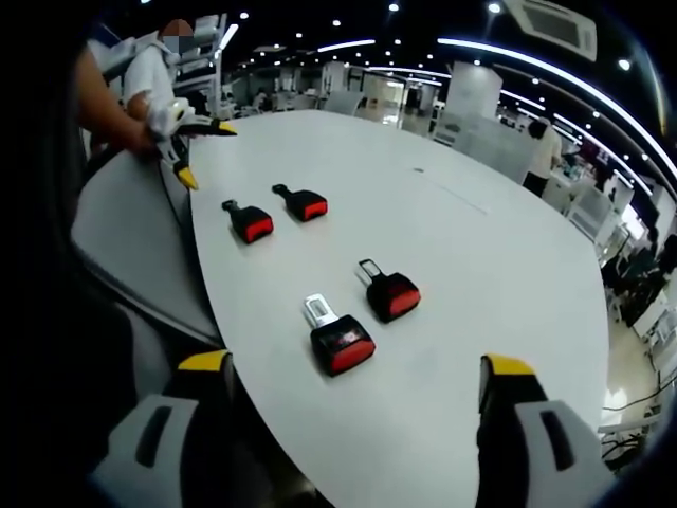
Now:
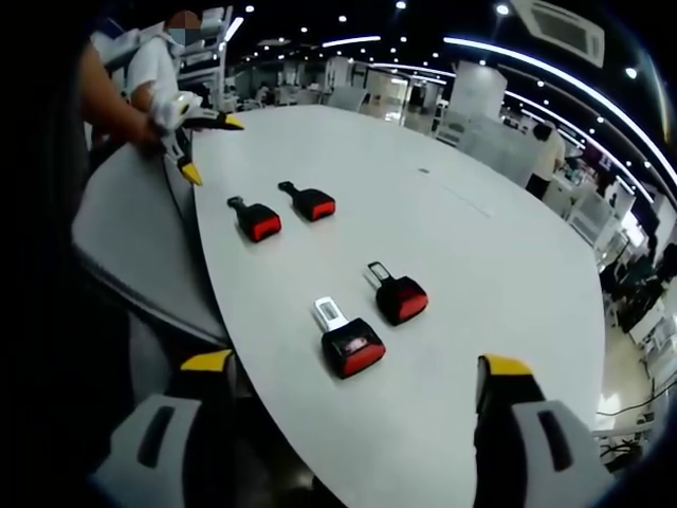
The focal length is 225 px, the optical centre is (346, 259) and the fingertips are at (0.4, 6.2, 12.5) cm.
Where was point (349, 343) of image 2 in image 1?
[338, 340]
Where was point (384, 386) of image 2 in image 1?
[376, 384]
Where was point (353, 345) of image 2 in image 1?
[342, 342]
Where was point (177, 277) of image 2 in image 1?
[173, 279]
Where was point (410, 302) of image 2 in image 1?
[402, 298]
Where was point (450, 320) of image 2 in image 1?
[444, 316]
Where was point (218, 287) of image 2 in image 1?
[211, 288]
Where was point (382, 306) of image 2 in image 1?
[373, 303]
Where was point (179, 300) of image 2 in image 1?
[175, 301]
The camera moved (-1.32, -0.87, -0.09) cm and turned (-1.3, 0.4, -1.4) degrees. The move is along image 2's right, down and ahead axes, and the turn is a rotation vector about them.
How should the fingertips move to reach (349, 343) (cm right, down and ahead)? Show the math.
In image 1: (338, 340)
Lens distortion: too large to triangulate
Depth by eye ≈ 19.7 cm
Right of the camera ≈ 0.3 cm
Down from the camera ≈ 7.8 cm
Offset = (right, down, depth) − fingertips = (0.3, 7.8, 19.7) − (0.4, 6.2, 12.5) = (-0.1, 1.6, 7.2) cm
Is that point where the fingertips would close? no
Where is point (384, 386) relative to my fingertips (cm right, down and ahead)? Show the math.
In image 1: (376, 384)
Lens distortion: too large to triangulate
Depth by eye ≈ 19.2 cm
Right of the camera ≈ 3.8 cm
Down from the camera ≈ 12.5 cm
Offset = (right, down, depth) − fingertips = (3.8, 12.5, 19.2) − (0.4, 6.2, 12.5) = (3.4, 6.3, 6.7) cm
Is that point where the fingertips would close? no
